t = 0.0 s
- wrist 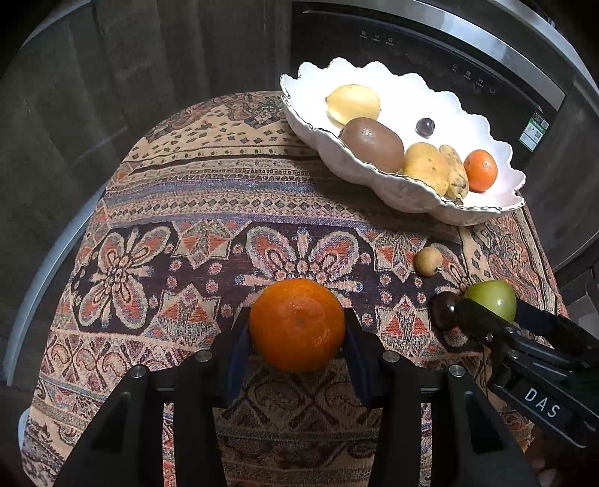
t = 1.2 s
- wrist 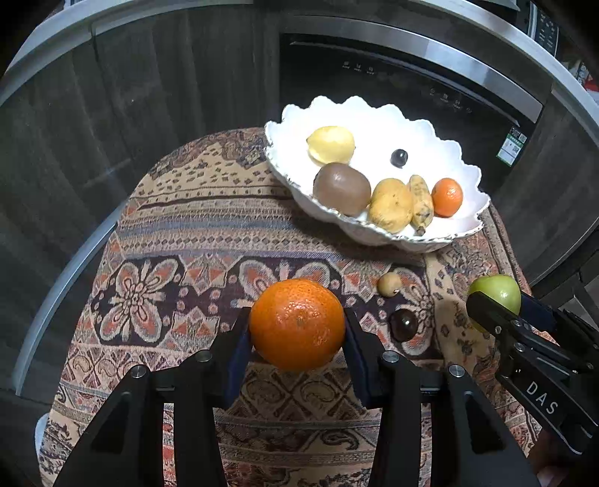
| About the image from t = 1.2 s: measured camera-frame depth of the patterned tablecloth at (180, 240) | 23 cm. |
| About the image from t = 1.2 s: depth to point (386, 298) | 20 cm. |
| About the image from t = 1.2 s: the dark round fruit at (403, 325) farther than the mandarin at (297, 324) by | 8 cm. |
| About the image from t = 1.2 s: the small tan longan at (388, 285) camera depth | 19 cm. |
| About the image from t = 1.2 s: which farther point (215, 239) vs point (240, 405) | Point (215, 239). |
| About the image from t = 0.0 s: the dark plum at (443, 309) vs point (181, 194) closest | The dark plum at (443, 309). |
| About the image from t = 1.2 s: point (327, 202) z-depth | 22 cm. |
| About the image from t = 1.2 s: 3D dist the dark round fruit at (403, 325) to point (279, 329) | 13 cm. |
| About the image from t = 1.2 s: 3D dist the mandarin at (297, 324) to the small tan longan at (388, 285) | 13 cm. |
